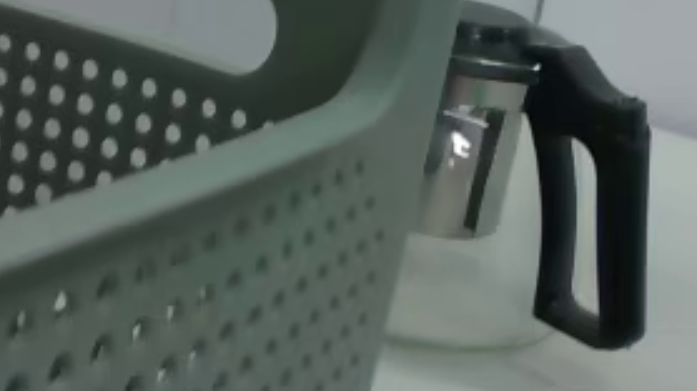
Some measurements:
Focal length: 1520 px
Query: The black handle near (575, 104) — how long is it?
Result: ~10.5 cm.
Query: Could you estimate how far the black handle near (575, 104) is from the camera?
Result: ~53.5 cm.
